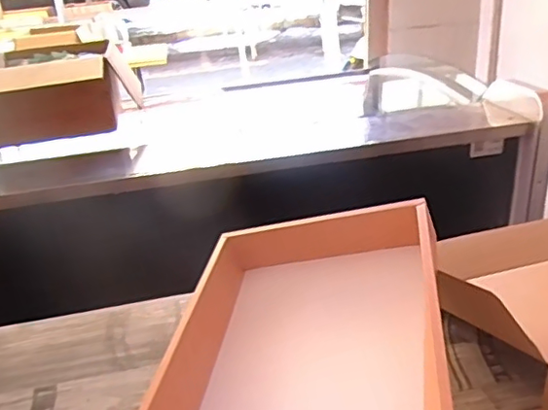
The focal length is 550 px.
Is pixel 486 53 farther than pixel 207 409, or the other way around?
pixel 486 53

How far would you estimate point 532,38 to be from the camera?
1956 mm

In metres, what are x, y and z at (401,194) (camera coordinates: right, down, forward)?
(0.307, -0.025, 1.342)

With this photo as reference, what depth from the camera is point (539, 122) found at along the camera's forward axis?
4.039ft

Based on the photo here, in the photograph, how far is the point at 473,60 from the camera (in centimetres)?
231.9

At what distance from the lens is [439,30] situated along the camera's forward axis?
7.617ft

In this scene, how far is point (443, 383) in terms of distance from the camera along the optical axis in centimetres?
44.9

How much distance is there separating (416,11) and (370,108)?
462 millimetres

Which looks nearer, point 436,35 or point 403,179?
point 403,179

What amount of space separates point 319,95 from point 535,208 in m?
1.376

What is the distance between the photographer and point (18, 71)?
123.4 centimetres

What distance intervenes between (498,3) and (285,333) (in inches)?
77.17

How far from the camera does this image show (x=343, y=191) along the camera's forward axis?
1.313 m

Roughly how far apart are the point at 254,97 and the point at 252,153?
0.801ft

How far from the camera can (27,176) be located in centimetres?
120.7

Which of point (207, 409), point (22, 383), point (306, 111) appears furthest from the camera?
point (306, 111)

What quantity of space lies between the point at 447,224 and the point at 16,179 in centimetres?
102.0

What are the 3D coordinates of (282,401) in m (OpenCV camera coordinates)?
(0.009, 0.196, 0.549)

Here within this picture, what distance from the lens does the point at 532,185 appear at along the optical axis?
4.254 feet

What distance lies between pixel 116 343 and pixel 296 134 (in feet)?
6.125

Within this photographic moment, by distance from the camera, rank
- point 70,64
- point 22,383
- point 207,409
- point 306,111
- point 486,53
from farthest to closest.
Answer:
point 306,111 → point 486,53 → point 70,64 → point 22,383 → point 207,409

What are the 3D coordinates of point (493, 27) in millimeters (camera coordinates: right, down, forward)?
(850, -690, 2176)

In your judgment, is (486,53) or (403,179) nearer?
(403,179)
